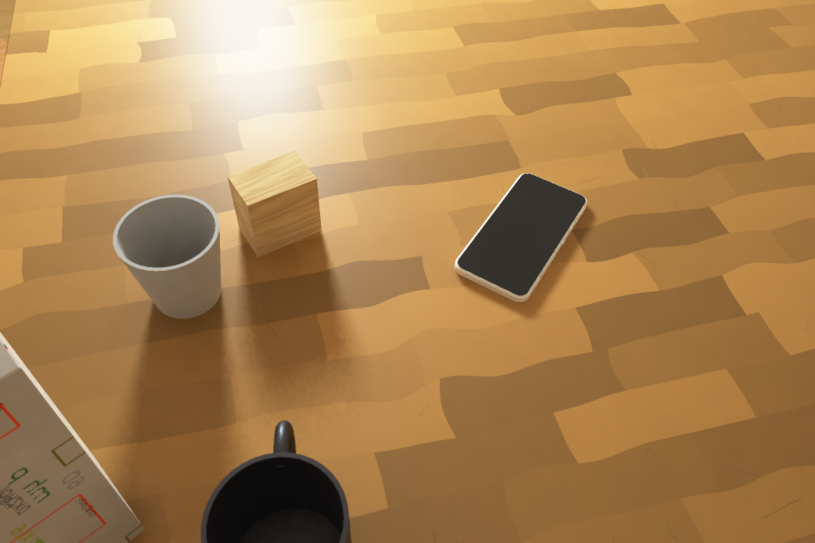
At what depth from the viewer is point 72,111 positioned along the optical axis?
737mm

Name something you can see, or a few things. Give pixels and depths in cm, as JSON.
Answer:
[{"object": "phone", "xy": [521, 237], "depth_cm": 63.4}, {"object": "mug", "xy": [278, 500], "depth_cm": 45.8}]

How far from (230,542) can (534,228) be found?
0.373m

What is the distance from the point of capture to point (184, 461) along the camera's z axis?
49.5 centimetres

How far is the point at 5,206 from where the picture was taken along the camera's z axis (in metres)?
0.646

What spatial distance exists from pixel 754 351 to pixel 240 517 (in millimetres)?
426

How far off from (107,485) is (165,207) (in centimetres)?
23.7

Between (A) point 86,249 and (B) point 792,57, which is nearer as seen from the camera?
(A) point 86,249

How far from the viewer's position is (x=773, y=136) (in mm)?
753

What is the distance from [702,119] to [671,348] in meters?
0.323

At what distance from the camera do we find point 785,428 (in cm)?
53.0

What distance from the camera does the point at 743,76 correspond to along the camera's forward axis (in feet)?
2.693

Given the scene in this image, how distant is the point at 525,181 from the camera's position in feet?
2.233

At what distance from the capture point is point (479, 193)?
680 mm

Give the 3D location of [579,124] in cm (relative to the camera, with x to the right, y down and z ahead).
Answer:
(18.8, -16.1, 75.4)

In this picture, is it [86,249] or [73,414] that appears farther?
[86,249]

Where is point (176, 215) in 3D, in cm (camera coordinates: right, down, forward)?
(-19.0, -4.6, 56.5)

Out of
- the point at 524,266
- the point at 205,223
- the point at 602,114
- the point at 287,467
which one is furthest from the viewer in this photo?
the point at 602,114
